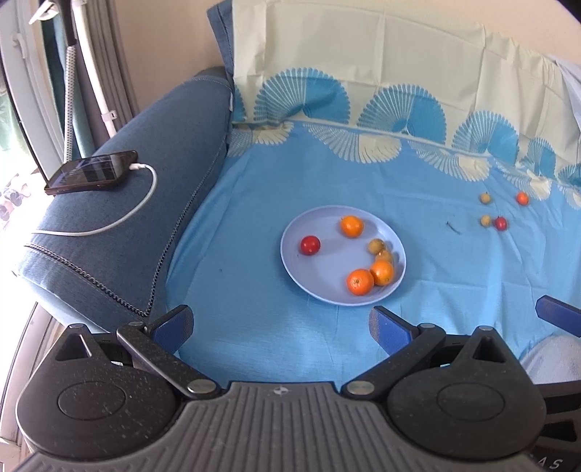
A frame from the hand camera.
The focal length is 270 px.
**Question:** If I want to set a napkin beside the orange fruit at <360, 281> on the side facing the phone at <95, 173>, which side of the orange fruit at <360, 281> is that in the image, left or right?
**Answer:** left

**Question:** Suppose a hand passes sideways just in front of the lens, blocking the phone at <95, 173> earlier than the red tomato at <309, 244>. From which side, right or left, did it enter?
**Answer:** left

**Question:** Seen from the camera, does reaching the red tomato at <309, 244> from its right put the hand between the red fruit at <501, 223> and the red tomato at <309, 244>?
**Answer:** yes

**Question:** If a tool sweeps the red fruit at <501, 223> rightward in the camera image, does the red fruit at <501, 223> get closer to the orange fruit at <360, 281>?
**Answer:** no

